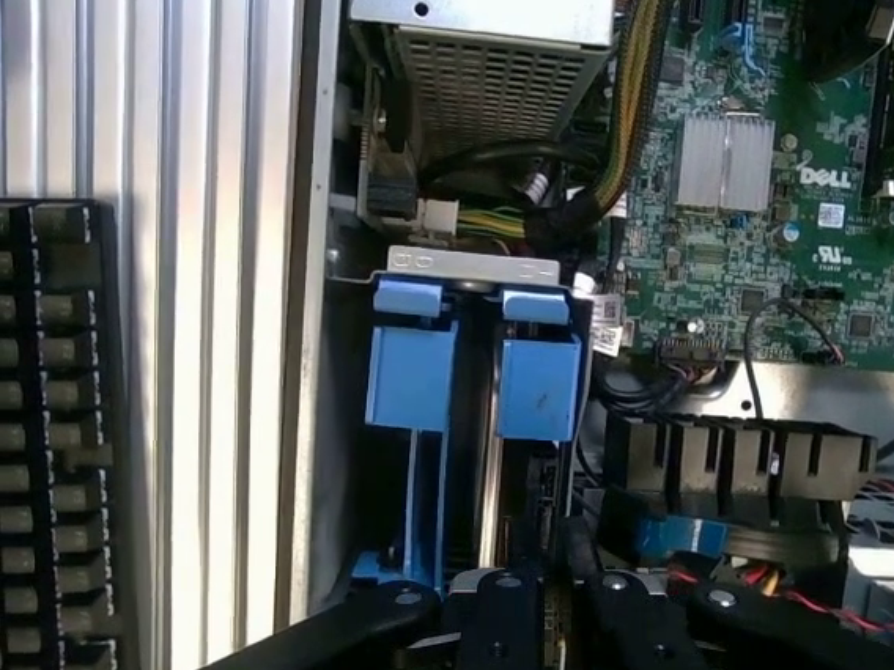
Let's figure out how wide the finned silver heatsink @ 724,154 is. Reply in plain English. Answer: The estimated width of the finned silver heatsink @ 724,154 is 4.5 centimetres.
